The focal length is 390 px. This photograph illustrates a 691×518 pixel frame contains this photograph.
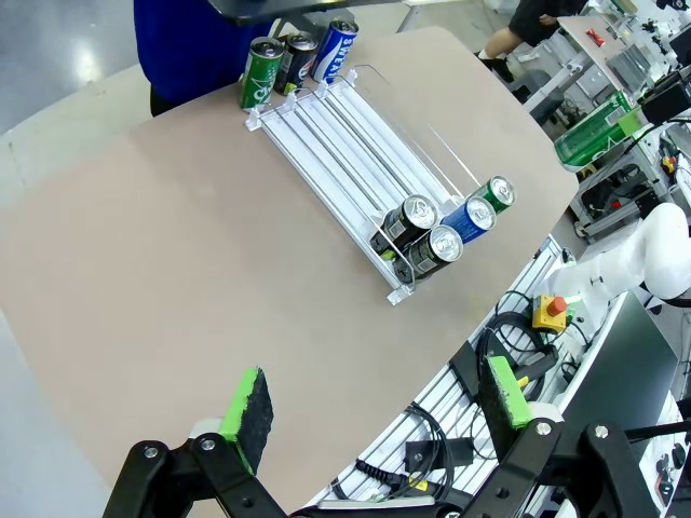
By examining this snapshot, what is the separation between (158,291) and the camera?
1.557 feet

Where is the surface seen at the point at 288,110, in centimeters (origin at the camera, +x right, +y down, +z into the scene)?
(-9.6, -26.3, 63.3)

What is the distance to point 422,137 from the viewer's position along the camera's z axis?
2.409 feet

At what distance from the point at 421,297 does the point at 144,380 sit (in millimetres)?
424

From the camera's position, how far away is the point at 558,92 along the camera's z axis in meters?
1.867

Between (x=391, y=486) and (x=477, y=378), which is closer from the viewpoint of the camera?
(x=391, y=486)

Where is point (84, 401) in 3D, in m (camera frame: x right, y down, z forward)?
(-0.327, 0.174, 0.394)

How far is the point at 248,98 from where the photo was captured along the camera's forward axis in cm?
58.7

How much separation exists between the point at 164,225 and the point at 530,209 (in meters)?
0.717

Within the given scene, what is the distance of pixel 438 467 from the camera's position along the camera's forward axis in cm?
65.8

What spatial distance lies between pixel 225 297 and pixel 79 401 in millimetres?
245

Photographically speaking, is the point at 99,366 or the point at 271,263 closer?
the point at 99,366

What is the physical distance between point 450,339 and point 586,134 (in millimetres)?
371

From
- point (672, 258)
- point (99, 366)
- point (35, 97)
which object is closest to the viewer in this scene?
point (99, 366)

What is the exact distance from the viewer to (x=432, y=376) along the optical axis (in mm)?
573

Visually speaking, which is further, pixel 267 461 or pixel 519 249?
pixel 519 249

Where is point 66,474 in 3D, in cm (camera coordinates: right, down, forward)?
(-40.4, 30.6, 40.3)

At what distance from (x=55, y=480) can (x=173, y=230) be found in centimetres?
41.9

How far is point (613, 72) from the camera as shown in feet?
4.587

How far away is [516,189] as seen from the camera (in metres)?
0.789

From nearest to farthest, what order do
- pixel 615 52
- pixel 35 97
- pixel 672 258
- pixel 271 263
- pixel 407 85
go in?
1. pixel 271 263
2. pixel 672 258
3. pixel 407 85
4. pixel 35 97
5. pixel 615 52

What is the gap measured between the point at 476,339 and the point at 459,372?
0.093 meters

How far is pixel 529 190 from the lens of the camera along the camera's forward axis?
80.7 centimetres
